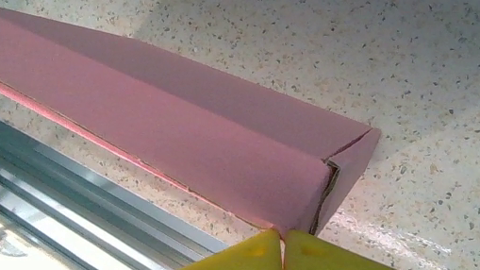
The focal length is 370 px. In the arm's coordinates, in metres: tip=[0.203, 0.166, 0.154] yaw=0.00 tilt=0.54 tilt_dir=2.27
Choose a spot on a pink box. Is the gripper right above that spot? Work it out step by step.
Pink box: at (277, 160)
Where the gripper would land: (308, 222)
Error right in the image ≈ -0.006 m
Error up in the image ≈ 0.020 m
Image right, in the arm's axes = (cos(yaw), sin(yaw)) = (cos(0.00), sin(0.00)) = (1.000, 0.000)
Image up, in the arm's axes = (-sin(yaw), cos(yaw)) = (0.000, 1.000)
Move = error right × image right + error up × image up = -0.006 × (1.000, 0.000) + 0.020 × (0.000, 1.000) = (-0.006, 0.020) m
Target = tip + move = (0.203, 0.166) + (-0.006, 0.020) = (0.197, 0.186) m
Length of the move = √((-0.006)² + 0.020²) = 0.021 m
Lined up (within 0.02 m)? 0.021 ≥ 0.02, so no
